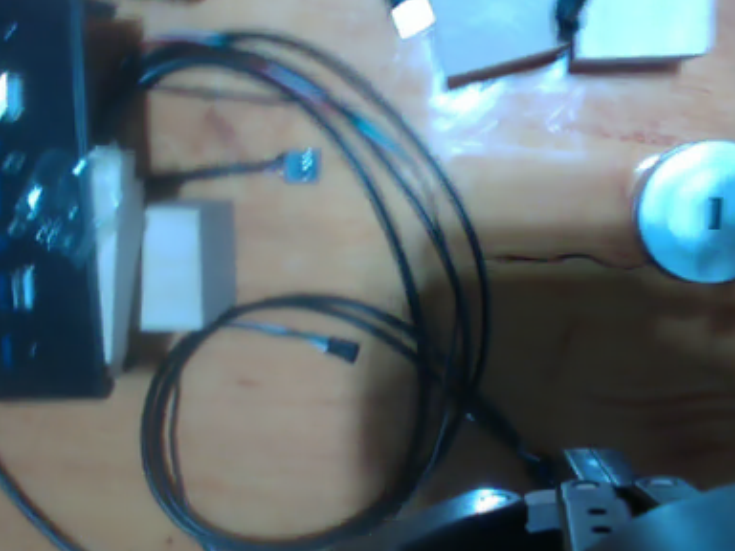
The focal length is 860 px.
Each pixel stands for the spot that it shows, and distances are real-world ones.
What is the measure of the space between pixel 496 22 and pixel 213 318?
0.541ft

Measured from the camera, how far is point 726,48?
1.172ft

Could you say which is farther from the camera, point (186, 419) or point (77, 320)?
point (186, 419)

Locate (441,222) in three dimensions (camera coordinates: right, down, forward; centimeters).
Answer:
(3.3, -2.4, 38.5)

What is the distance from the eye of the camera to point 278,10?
37.8cm

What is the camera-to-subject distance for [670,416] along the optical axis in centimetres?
38.7

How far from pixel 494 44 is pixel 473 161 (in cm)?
6.9

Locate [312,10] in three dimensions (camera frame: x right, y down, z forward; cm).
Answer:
(-2.3, -11.4, 37.6)

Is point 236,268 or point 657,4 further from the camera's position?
point 236,268

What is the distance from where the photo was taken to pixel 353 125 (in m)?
0.382

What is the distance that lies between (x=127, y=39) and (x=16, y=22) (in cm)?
8.0

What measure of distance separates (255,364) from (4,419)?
0.122m

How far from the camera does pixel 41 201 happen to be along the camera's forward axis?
0.318 meters

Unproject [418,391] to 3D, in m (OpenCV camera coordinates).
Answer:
(0.023, 0.054, 0.399)

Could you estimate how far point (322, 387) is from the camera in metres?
0.404

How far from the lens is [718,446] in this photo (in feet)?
1.269

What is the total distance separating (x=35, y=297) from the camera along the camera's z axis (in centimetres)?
32.3

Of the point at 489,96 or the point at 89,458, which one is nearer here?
the point at 489,96

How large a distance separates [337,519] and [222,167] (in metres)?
0.172

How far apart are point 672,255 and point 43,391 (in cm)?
25.3

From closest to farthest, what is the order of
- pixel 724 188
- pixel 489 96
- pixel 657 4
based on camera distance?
1. pixel 657 4
2. pixel 724 188
3. pixel 489 96

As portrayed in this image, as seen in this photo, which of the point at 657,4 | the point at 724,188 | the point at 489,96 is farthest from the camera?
the point at 489,96

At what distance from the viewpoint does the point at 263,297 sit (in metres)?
0.400
